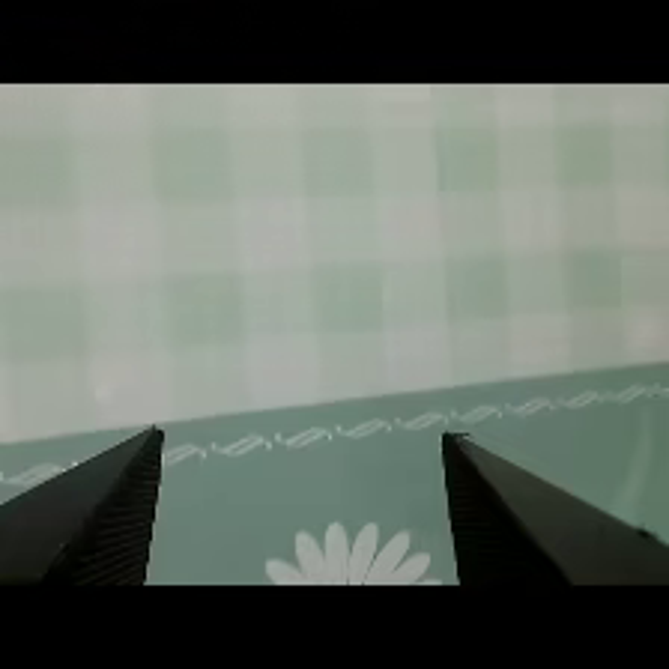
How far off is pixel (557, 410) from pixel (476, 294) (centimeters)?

approx. 9 cm

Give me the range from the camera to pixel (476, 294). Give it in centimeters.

approx. 41 cm

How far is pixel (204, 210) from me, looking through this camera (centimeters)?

approx. 37 cm

